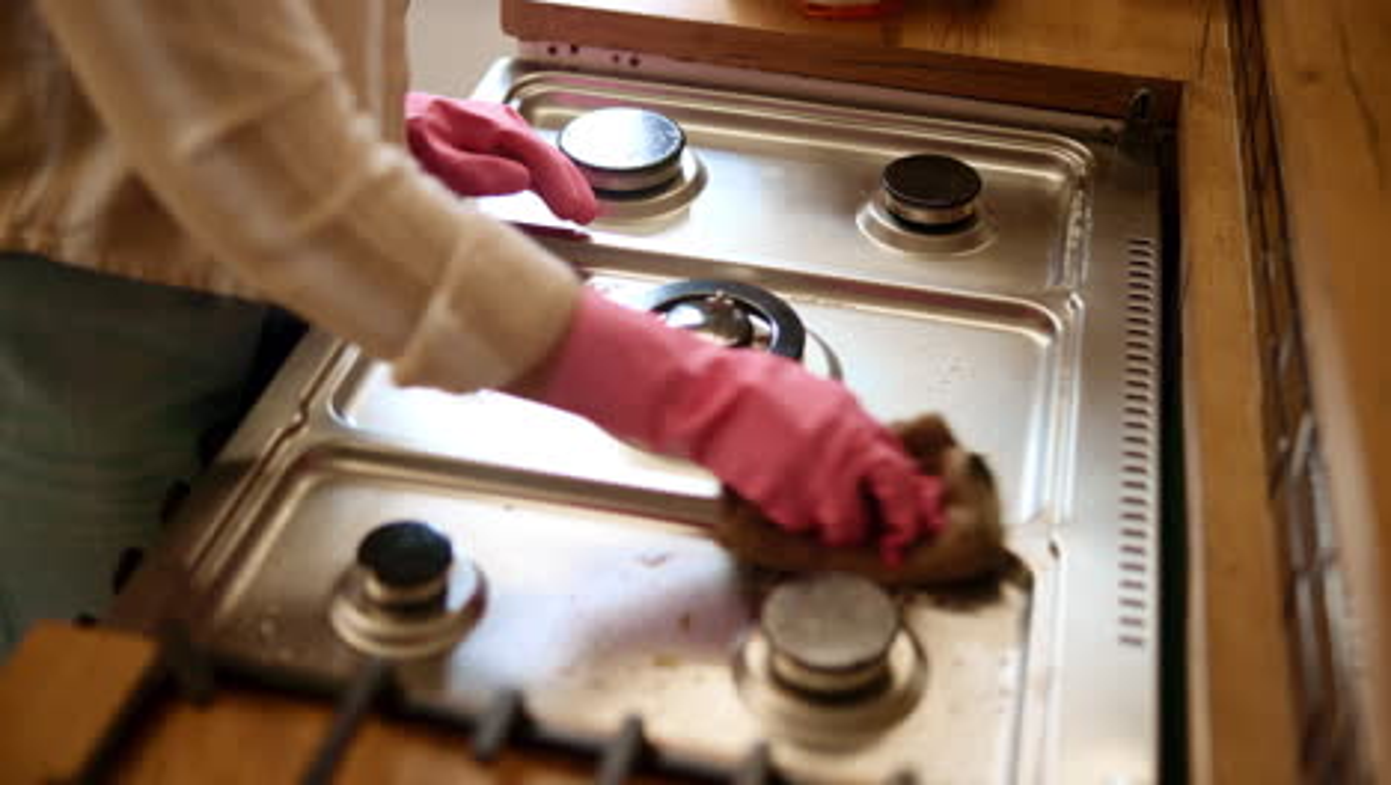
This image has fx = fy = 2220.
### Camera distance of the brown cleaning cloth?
1.178 meters

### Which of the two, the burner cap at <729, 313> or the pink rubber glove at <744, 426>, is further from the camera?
The burner cap

